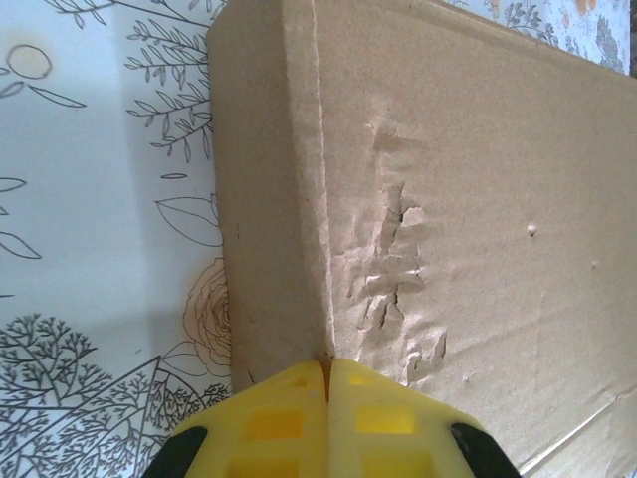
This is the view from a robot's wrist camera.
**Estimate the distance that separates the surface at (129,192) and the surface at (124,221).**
about 0.8 centimeters

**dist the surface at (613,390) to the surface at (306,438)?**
about 24.6 centimeters

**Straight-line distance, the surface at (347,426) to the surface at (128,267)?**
about 7.8 centimeters

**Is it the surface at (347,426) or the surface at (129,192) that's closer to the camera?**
the surface at (347,426)

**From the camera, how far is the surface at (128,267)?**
about 10.9 centimeters

